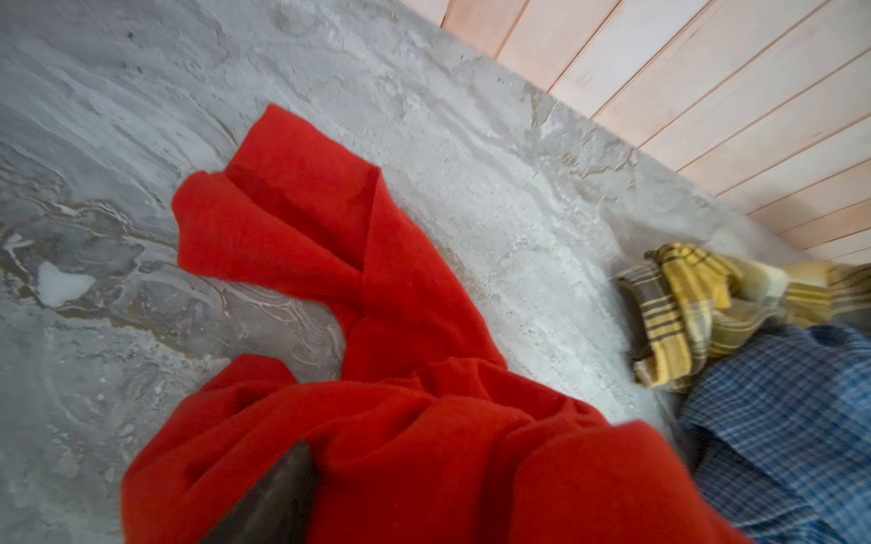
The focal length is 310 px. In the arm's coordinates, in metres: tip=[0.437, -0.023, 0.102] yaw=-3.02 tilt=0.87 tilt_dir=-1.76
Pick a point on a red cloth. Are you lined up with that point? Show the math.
Red cloth: pixel (551, 473)
Going straight down, the gripper lands at: (370, 430)
Error right in the picture ~ 0.016 m
Error up in the picture ~ 0.001 m
Picture right, in the arm's axes = (cos(yaw), sin(yaw)) = (cos(-3.02), sin(-3.02)) = (-0.993, -0.121)
Picture up, in the arm's axes = (-sin(yaw), cos(yaw)) = (0.121, -0.993)
Move = error right * picture right + error up * picture up = 0.016 * (-0.993, -0.121) + 0.001 * (0.121, -0.993) = (-0.016, -0.003) m
New position = tip + move = (0.437, -0.023) + (-0.016, -0.003) = (0.421, -0.026) m
Distance to move = sqrt((-0.016)**2 + (-0.003)**2) = 0.016 m
Lined up (within 0.02 m)? 0.016 < 0.02, so yes
